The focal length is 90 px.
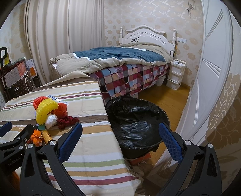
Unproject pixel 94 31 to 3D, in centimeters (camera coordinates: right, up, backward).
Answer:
(-69.0, 170.7, -187.7)

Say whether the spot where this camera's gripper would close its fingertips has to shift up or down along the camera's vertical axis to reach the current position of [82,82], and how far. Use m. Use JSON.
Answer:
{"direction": "up", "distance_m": 0.113}

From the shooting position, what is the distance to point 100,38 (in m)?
2.142

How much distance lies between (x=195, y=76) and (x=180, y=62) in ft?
1.502

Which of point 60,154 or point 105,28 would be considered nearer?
point 60,154

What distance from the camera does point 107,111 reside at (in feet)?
1.263

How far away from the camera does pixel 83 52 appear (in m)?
1.188

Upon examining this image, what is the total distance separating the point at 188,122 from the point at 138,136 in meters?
0.349

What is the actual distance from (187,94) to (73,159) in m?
1.997

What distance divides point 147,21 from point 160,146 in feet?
8.119

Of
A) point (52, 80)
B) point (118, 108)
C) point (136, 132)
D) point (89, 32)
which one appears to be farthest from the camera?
point (89, 32)

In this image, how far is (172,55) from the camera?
5.306ft

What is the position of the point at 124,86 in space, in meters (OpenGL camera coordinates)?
(0.031, 0.096, -0.843)

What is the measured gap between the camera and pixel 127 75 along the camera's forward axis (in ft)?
2.718

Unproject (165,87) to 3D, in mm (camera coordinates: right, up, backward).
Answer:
(906, 204, -1720)

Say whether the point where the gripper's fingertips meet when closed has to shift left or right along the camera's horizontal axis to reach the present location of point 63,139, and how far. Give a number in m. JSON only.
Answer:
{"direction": "left", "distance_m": 0.056}

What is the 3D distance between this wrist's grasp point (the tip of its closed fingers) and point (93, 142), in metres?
0.109

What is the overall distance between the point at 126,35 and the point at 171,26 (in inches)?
50.59

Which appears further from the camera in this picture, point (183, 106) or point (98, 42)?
point (98, 42)

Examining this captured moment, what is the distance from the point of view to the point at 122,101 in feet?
1.438

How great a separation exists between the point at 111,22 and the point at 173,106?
2717 millimetres

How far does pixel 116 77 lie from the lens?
731 millimetres

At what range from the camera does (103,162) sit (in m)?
0.150

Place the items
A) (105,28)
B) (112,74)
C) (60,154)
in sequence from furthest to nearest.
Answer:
(105,28) > (112,74) > (60,154)

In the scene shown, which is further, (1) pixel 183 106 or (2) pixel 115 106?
(1) pixel 183 106

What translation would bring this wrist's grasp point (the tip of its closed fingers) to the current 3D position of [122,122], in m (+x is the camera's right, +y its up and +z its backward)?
(0.008, -0.085, -0.309)

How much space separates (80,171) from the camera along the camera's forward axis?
127mm
